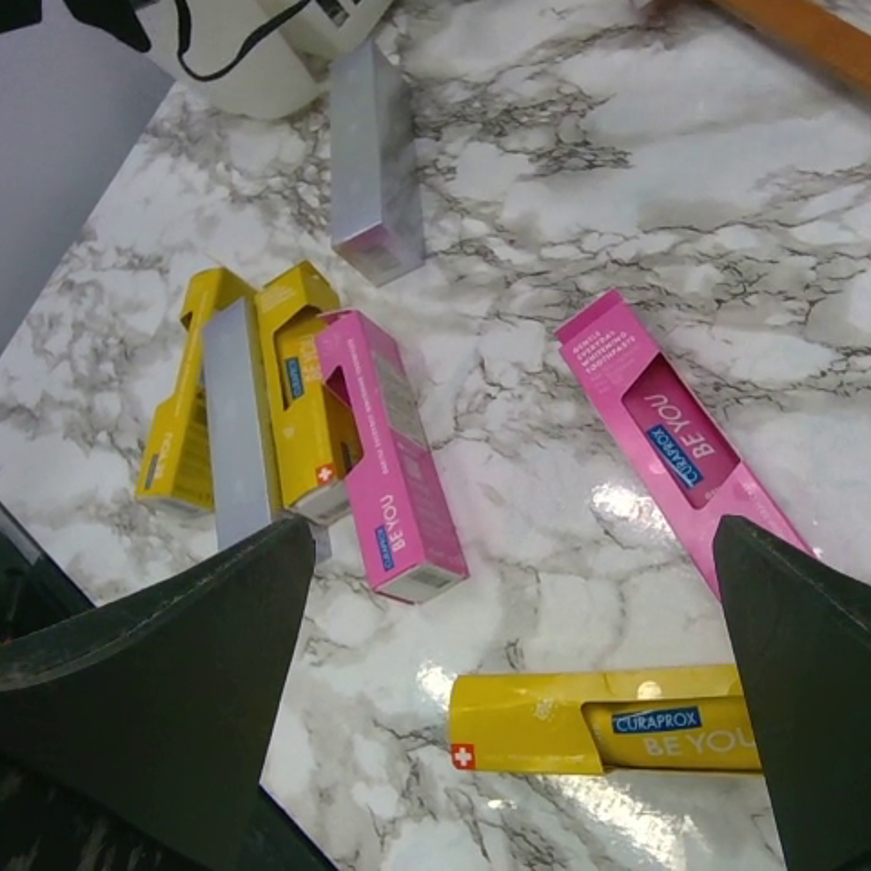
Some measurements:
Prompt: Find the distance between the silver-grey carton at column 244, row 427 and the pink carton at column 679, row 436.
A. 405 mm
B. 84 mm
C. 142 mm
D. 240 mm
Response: D

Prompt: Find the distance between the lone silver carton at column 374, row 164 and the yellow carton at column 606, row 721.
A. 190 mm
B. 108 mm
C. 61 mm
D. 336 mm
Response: D

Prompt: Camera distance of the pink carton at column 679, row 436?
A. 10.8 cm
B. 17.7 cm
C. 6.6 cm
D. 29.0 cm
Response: D

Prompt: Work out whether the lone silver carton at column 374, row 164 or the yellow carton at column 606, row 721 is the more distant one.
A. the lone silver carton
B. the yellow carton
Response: A

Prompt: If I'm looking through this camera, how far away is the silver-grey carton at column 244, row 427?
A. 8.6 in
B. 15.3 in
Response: B

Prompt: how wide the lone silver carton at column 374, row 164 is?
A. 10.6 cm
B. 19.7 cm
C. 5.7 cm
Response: C

